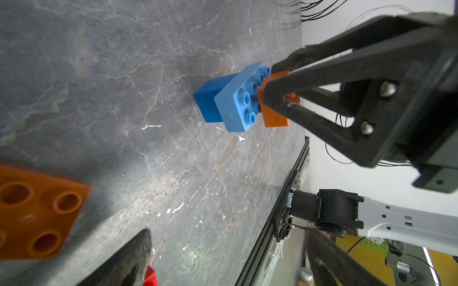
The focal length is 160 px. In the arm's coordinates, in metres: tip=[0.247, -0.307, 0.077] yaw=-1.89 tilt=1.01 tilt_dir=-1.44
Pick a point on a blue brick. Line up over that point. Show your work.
Blue brick: pixel (236, 100)
Going straight down, the gripper lands at: (160, 204)
Offset right in the image ~ 0.030 m
Offset up in the image ~ 0.078 m
Image right, in the arm's axes = (cos(yaw), sin(yaw)) = (cos(-1.89), sin(-1.89)) = (-0.314, -0.949)
Image up, in the arm's axes = (-sin(yaw), cos(yaw)) = (0.949, -0.314)
Move = offset right * image right + offset up * image up = 0.030 * (-0.314, -0.949) + 0.078 * (0.949, -0.314) = (0.065, -0.053) m
New position = tip + move = (0.247, -0.307) + (0.065, -0.053) = (0.312, -0.360) m
Distance to move = sqrt(0.065**2 + (-0.053)**2) = 0.084 m
Lined up to begin with (within 0.02 m)? 0.084 >= 0.02, so no
